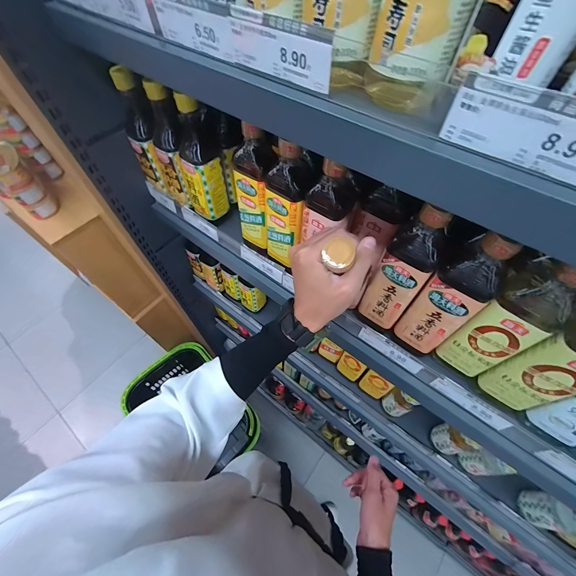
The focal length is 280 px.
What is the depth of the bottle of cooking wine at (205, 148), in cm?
49.7
